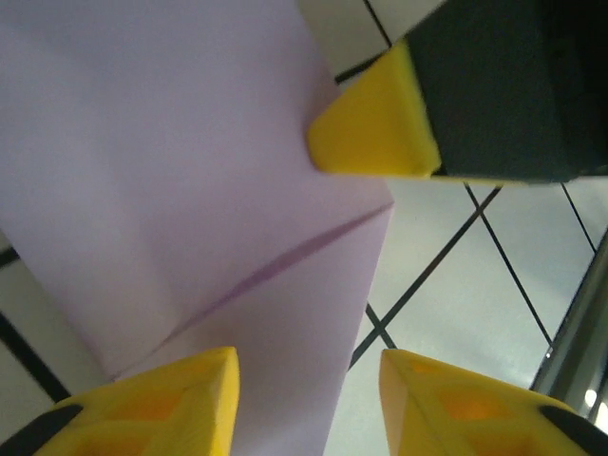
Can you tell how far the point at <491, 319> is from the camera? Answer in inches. Depth: 8.0 in.
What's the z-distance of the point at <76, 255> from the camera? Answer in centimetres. Roughly 10.7 cm.
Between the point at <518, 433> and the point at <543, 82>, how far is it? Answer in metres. My estimate is 0.077 m.
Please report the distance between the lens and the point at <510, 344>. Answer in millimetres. Roughly 209 mm.
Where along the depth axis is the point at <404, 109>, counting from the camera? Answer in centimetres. Close to 9.3 cm.
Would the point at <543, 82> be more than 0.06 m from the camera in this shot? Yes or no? Yes.
